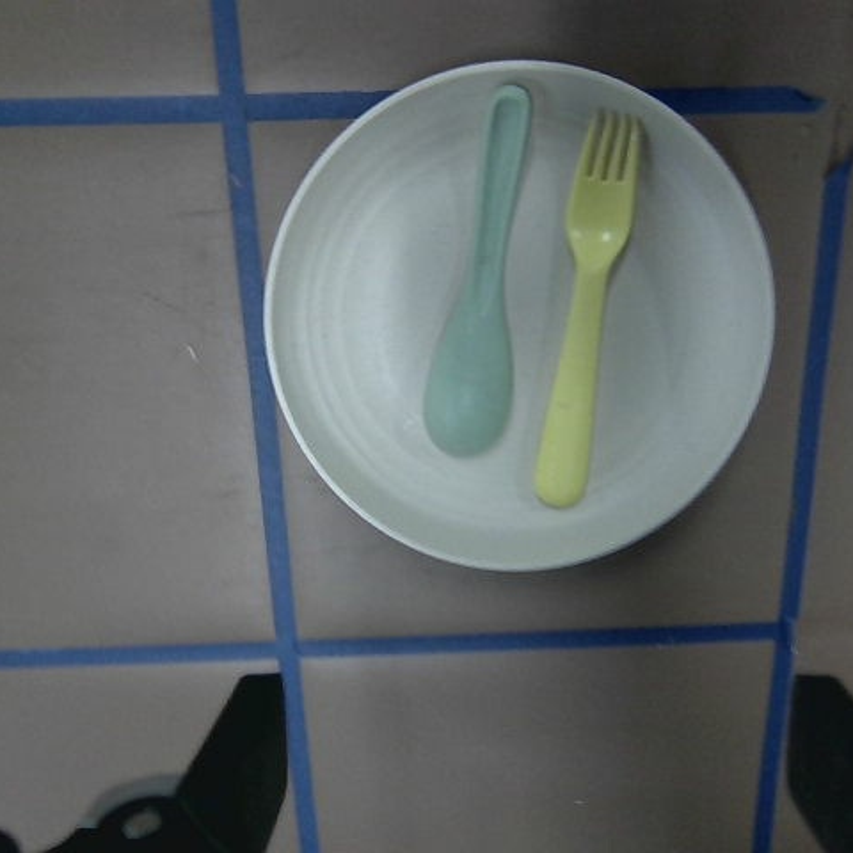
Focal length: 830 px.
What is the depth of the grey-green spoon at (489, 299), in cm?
34.8
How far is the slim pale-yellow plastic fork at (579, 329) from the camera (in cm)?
34.4
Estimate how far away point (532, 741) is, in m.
0.42
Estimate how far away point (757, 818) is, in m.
0.45
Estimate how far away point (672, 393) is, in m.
0.37
